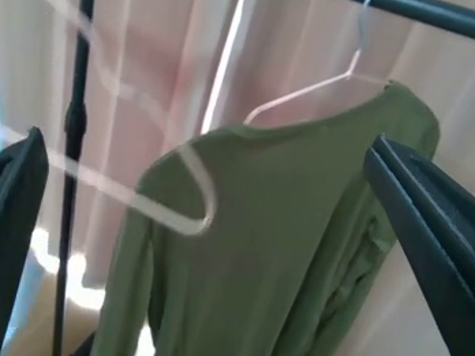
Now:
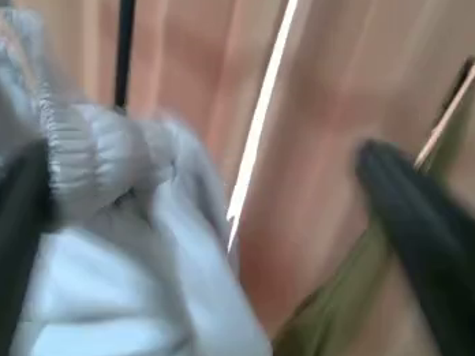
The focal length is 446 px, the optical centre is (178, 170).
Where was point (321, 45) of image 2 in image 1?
[261, 57]
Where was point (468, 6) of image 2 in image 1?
[378, 30]
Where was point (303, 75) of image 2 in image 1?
[247, 83]
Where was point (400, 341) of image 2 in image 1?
hidden
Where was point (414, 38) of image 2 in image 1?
[336, 55]
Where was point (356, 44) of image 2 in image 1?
[290, 58]
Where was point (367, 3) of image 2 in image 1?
[298, 23]
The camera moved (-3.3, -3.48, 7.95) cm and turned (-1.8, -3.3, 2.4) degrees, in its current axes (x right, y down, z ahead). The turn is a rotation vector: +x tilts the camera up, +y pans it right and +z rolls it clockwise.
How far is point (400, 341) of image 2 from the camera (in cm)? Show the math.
Match in image 1: hidden, so can't triangulate
Depth ≈ 85.6 cm
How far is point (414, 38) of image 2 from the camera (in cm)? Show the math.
Match in image 1: (336, 55)
Lens distortion: small
Corrected for the turn = (336, 55) rotated by (1.8, 3.3, -2.4) degrees = (362, 30)
Disparity in x = 362 − 414 = -52 px
Pixels from centre = 362 − 178 = 184 px
Depth = (focal length × move right − pixels from centre × move ahead) ÷ disparity = (446 × (-3.3) − 184 × 7.95) ÷ (-52) = (-1471.8 − 1462.8) ÷ (-52) = -2934.6 ÷ (-52) = 56.4 cm
